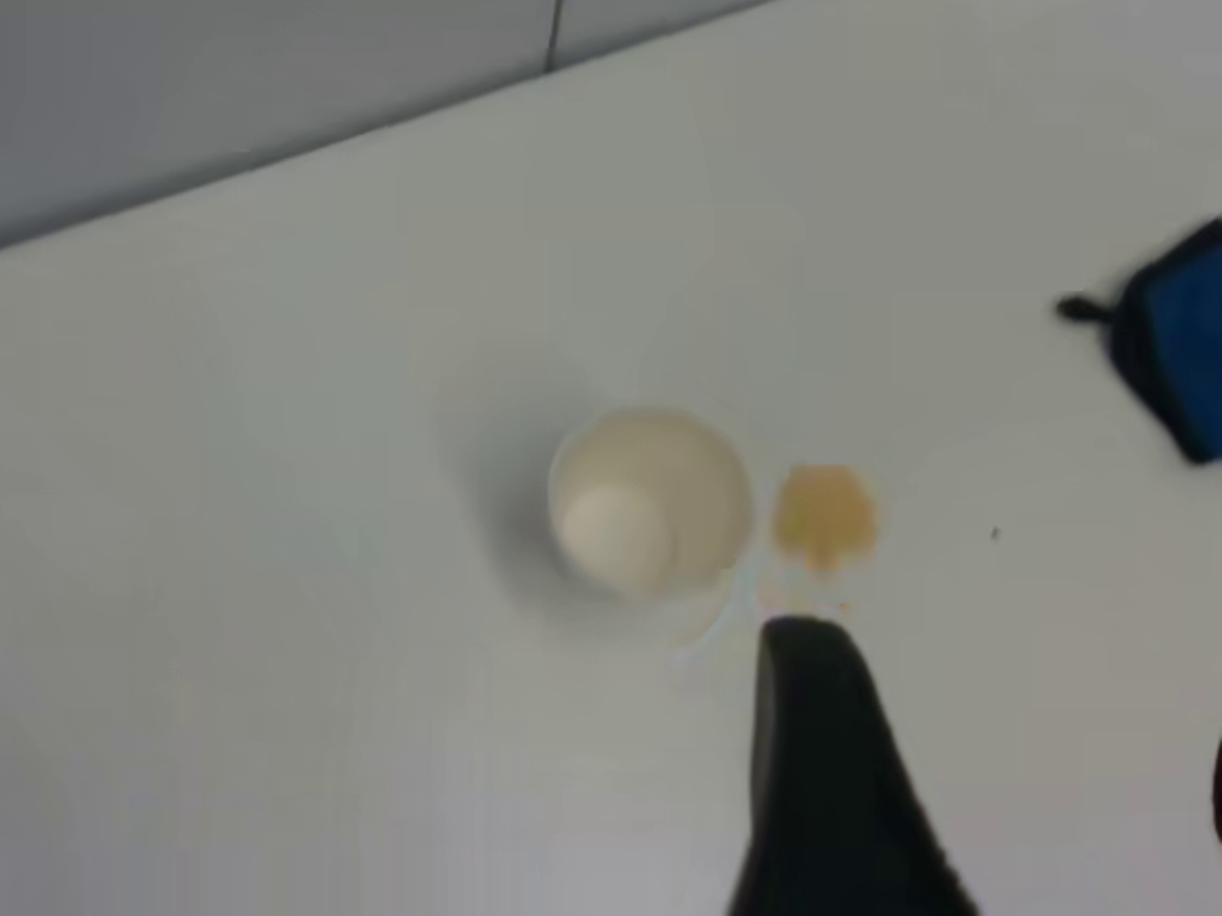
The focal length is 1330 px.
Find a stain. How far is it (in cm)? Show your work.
Pixel: (823, 519)
Opposite edges: (825, 465), (825, 574)
Apparent size = 574 - 465 = 109 px
Real size ≈ 5.9 cm
Distance from the camera = focal length * real size / apparent size = 1330 * 5.9 / 109 = 72.0 cm
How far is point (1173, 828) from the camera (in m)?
0.660
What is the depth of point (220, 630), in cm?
63.1
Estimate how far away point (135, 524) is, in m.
0.646
